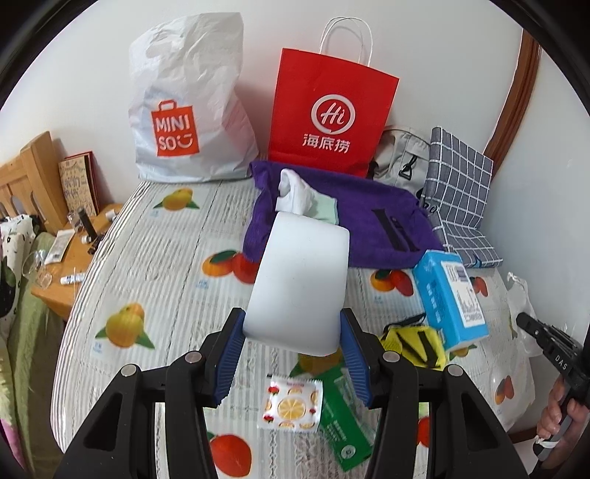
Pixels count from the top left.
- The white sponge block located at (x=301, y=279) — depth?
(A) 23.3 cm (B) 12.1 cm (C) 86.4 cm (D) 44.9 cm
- B
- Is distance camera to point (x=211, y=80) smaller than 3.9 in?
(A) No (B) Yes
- A
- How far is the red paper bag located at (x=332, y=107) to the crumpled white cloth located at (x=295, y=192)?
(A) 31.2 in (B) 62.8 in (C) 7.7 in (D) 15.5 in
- C
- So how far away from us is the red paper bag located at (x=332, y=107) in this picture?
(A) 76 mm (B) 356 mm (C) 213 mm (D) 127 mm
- B
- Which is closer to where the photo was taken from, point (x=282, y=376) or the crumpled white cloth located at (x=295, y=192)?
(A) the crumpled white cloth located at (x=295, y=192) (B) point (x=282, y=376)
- B
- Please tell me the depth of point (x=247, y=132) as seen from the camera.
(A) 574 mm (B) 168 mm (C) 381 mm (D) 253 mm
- C
